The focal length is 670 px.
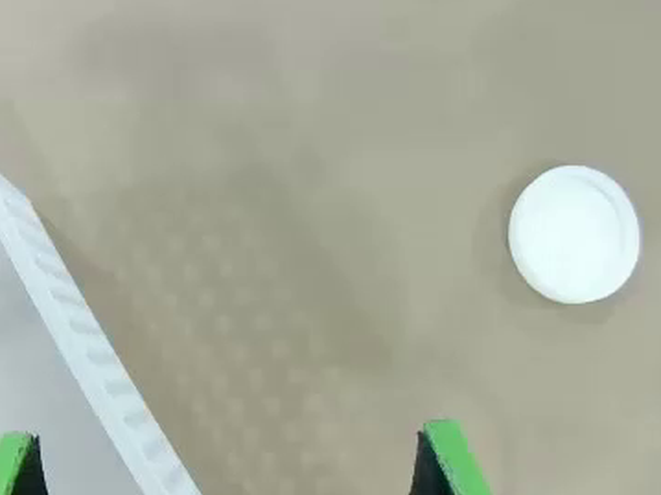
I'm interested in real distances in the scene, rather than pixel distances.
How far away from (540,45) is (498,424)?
6.30 inches

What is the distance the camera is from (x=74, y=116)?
0.259 meters

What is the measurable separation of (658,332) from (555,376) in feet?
0.171

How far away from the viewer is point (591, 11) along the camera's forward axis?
0.279 meters

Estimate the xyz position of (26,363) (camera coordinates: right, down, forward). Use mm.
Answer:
(-120, 47, 243)

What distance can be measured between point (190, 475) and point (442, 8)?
21.9 centimetres

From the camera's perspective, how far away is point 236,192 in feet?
0.846

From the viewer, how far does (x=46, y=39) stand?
10.38 inches

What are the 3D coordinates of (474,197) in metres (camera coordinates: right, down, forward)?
(0.058, -0.020, 0.263)

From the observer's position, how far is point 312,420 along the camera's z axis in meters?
0.247

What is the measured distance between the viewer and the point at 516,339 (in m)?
0.256

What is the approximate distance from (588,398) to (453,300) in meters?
0.070

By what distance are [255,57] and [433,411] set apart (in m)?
0.158

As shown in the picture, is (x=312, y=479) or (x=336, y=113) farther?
(x=336, y=113)

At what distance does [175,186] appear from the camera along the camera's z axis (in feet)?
0.843

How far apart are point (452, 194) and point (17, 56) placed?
195mm

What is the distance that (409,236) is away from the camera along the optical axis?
25.9 centimetres

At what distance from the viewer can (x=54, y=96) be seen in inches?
10.23

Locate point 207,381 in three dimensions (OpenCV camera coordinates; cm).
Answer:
(-4.6, 5.1, 24.7)
